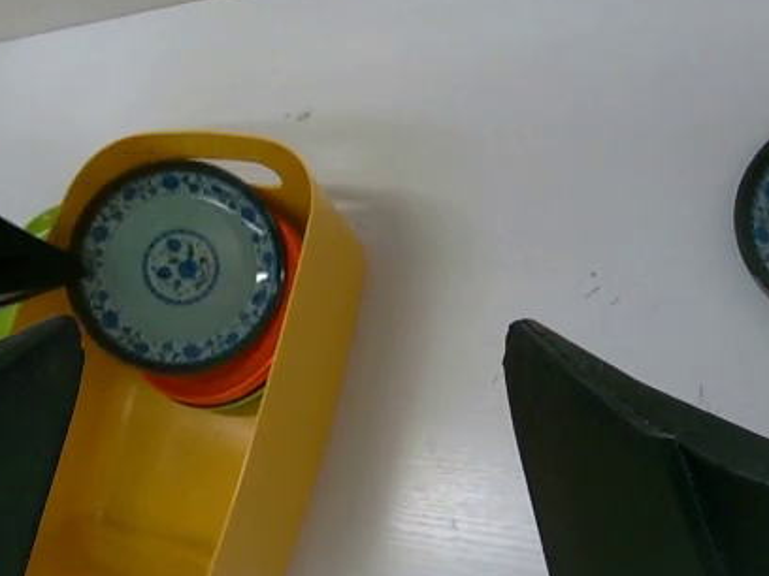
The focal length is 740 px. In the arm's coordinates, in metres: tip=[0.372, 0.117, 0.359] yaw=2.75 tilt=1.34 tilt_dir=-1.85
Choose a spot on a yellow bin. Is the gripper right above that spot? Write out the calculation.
Yellow bin: pixel (174, 516)
Spot straight below the gripper: (569, 502)
Gap right in the image ≈ -0.271 m
Gap up in the image ≈ -0.001 m
Image right, in the arm's axes = (cos(yaw), sin(yaw)) = (cos(2.75), sin(2.75)) = (-0.924, 0.382)
Image up, in the arm's axes = (-sin(yaw), cos(yaw)) = (-0.382, -0.924)
Move = gap right × image right + gap up × image up = -0.271 × (-0.924, 0.382) + (-0.001) × (-0.382, -0.924) = (0.251, -0.103) m
New position = tip + move = (0.372, 0.117) + (0.251, -0.103) = (0.623, 0.014) m
Length of the move = √(0.251² + (-0.103)²) = 0.271 m
Lined up (within 0.02 m)? 0.271 ≥ 0.02, so no
